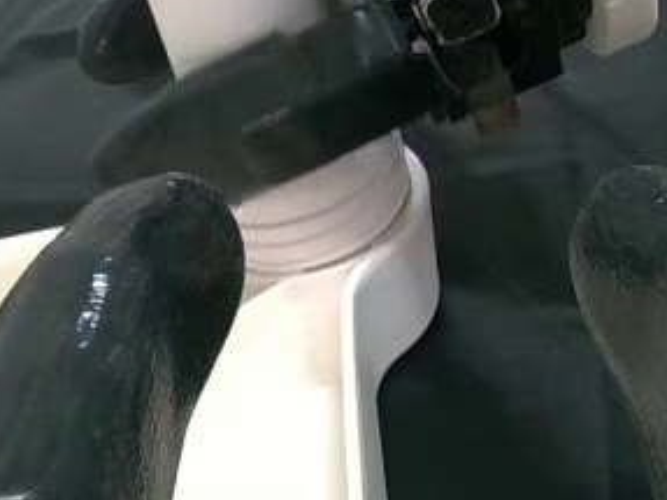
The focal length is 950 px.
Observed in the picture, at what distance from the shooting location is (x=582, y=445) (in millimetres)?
199

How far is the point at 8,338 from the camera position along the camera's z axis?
69 millimetres

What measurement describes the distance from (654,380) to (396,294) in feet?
0.457

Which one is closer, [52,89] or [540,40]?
[540,40]

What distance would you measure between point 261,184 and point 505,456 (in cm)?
7.7

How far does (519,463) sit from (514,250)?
0.069m

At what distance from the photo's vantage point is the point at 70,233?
0.278 feet

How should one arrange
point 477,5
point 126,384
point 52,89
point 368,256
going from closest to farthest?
1. point 126,384
2. point 477,5
3. point 368,256
4. point 52,89

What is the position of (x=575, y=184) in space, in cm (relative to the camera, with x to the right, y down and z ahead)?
(6.8, -1.9, 26.6)

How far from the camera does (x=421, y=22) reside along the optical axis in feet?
0.555

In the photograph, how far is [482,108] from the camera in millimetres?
175

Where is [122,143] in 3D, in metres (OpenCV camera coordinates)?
(-0.043, -0.022, 0.188)

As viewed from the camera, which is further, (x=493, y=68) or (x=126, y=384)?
(x=493, y=68)

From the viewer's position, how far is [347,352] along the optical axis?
19.9 cm

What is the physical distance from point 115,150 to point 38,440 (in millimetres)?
135

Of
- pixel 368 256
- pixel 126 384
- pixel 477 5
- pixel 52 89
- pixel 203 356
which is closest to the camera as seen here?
pixel 126 384

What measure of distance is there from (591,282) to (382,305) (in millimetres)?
123

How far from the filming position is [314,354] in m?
0.212

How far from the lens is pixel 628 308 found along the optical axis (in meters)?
0.089

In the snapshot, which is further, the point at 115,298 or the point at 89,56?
the point at 89,56

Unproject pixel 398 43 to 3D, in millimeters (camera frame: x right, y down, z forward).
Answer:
(12, -38, 170)

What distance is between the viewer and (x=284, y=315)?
219 millimetres

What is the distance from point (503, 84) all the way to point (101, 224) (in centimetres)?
10.8
